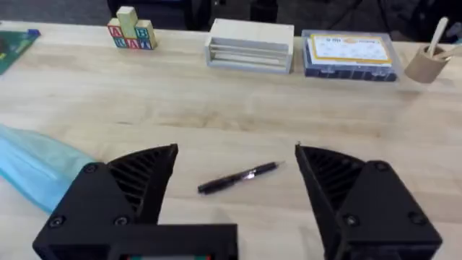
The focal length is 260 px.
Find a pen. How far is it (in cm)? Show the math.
Pixel: (238, 177)
Opposite edges: (197, 191), (279, 164)
Size in the image = sqrt((279 - 197)^2 + (191 - 164)^2) = 86 px
True size: about 13.5 cm
Distance = focal length * true size / size in the image = 260 * 13.5 / 86 = 40.8 cm
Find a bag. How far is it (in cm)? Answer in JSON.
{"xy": [40, 166], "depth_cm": 32.7}
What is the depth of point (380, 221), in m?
0.107
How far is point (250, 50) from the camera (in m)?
0.573
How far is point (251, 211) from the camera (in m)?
0.384
